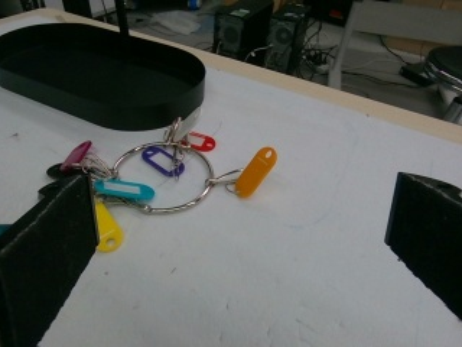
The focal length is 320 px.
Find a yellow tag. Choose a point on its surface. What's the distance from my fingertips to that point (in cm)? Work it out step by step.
Where the fingertips would meet: at (232, 191), depth ≈ 11.2 cm
Yellow tag: at (109, 229), depth ≈ 22.7 cm
Forward = object depth − fingertip depth = 22.7 − 11.2 = 11.5 cm
Right of the fingertips ≈ -8.0 cm
Down from the fingertips ≈ 3.4 cm
Distance = √(forward² + right² + down²) = √(11.5² + (-8.0)² + 3.4²) = 14.4 cm
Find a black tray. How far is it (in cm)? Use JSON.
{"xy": [123, 81], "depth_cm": 39.8}
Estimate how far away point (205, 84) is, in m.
0.40
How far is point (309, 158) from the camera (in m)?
0.30
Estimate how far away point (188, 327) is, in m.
0.19
